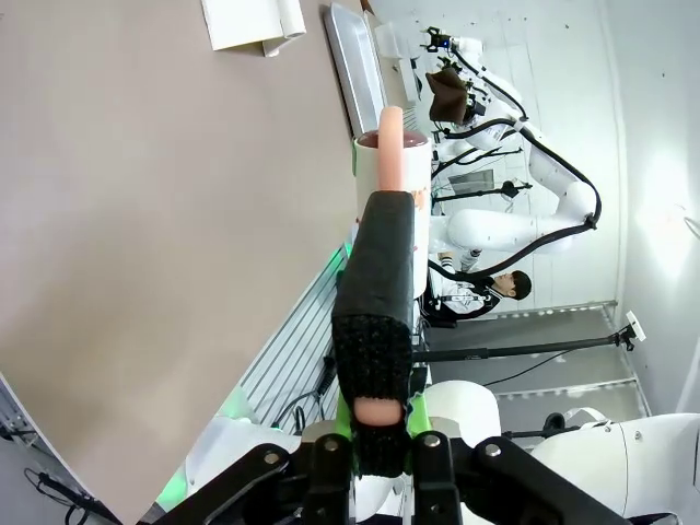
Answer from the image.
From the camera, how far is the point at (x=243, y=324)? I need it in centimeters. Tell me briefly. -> The point at (x=243, y=324) appears at a camera distance of 41.2 cm.
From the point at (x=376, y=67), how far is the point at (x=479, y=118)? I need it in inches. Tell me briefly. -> The point at (x=376, y=67) and the point at (x=479, y=118) sit about 13.5 in from each other.
